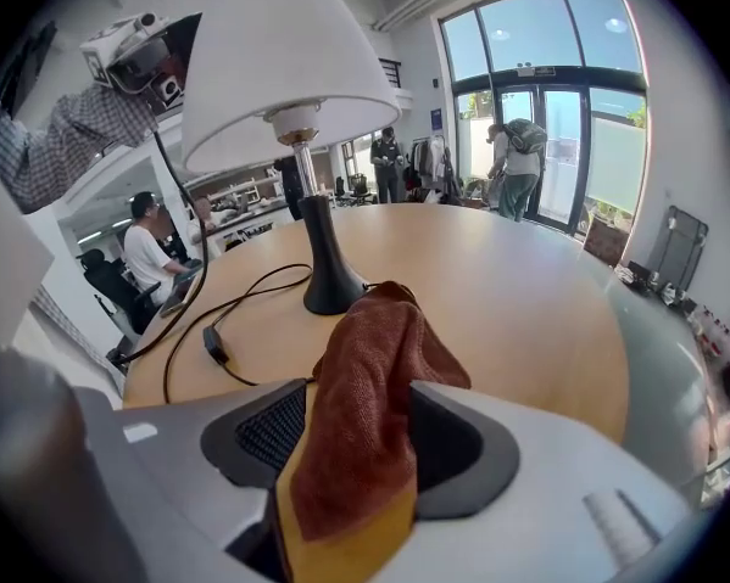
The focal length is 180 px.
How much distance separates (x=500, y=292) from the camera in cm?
21.6

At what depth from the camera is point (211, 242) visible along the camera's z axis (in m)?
1.216

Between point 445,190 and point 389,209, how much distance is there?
11.537 feet

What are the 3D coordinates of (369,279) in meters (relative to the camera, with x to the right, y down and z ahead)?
(0.007, -0.019, 0.278)

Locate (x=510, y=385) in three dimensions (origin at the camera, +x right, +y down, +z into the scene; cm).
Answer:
(12.2, 7.8, 12.2)

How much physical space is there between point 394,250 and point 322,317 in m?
0.208

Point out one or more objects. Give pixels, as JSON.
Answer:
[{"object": "brown cloth", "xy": [367, 401]}, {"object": "lamp", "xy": [302, 119]}]

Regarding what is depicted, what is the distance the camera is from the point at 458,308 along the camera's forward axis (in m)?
0.203

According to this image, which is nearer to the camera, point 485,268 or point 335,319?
point 335,319

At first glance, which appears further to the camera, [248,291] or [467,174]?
[467,174]

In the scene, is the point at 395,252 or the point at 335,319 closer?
the point at 335,319

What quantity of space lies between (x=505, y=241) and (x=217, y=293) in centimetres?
62.0

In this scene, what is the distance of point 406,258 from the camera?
32.1cm

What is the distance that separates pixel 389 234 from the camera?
438mm

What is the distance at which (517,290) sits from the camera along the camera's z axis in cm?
21.5

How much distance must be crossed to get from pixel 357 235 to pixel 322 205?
0.279 metres

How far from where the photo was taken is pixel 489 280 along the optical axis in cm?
24.0

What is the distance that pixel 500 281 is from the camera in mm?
235
